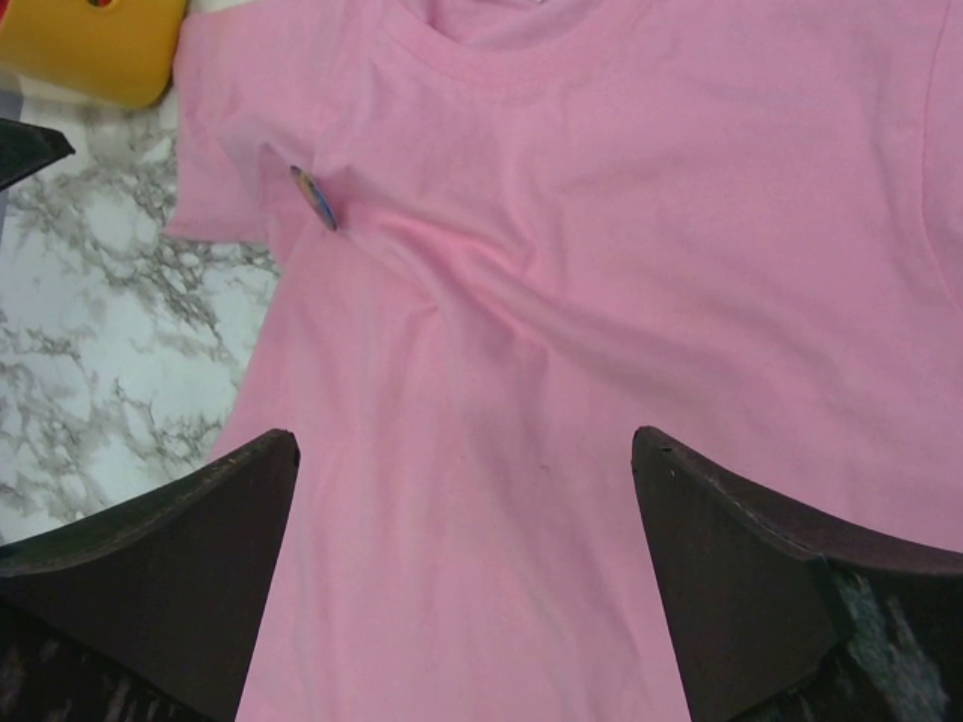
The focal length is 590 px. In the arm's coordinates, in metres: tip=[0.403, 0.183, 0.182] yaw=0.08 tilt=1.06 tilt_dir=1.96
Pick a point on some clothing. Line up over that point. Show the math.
Clothing: at (673, 217)
Going straight down, the gripper lands at: (629, 434)
Error right in the picture ≈ 0.027 m
Error up in the picture ≈ 0.102 m
Picture right, in the arm's axes = (cos(yaw), sin(yaw)) = (cos(0.08), sin(0.08)) = (0.997, 0.080)
Picture up, in the arm's axes = (-sin(yaw), cos(yaw)) = (-0.080, 0.997)
Move = error right × picture right + error up × picture up = 0.027 × (0.997, 0.080) + 0.102 × (-0.080, 0.997) = (0.019, 0.104) m
New position = tip + move = (0.403, 0.183) + (0.019, 0.104) = (0.422, 0.287) m
Length of the move = √(0.019² + 0.104²) = 0.106 m
Already lined up (within 0.02 m)? 0.106 ≥ 0.02, so no
